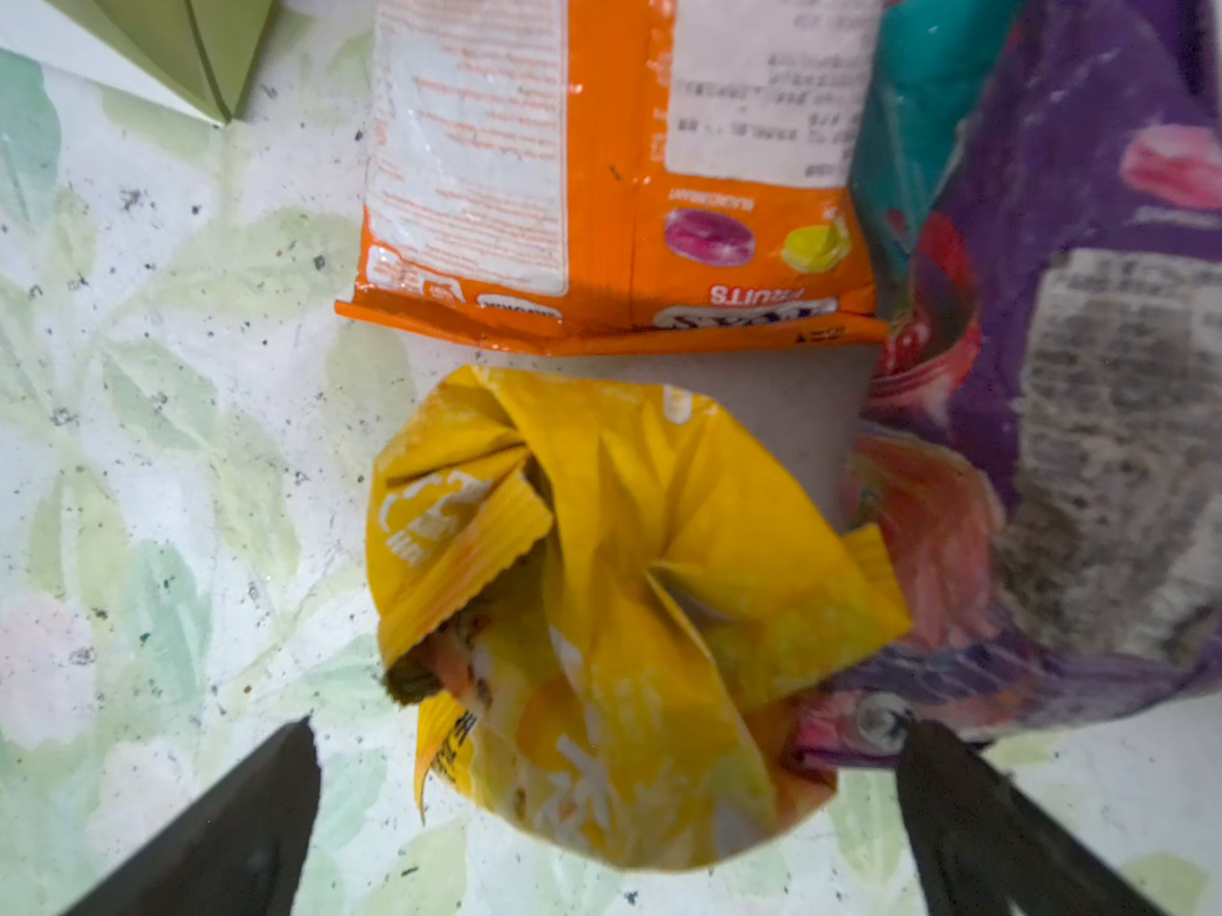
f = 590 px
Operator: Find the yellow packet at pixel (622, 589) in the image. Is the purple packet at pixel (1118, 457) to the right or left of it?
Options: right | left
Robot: right
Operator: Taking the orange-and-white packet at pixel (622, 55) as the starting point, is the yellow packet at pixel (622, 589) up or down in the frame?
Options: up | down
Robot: down
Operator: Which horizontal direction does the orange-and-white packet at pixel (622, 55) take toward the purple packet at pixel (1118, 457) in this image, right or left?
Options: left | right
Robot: right
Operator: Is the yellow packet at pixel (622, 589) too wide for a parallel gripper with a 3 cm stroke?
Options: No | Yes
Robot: Yes
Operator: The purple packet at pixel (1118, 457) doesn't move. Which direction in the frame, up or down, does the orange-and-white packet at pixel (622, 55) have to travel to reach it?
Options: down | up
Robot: down
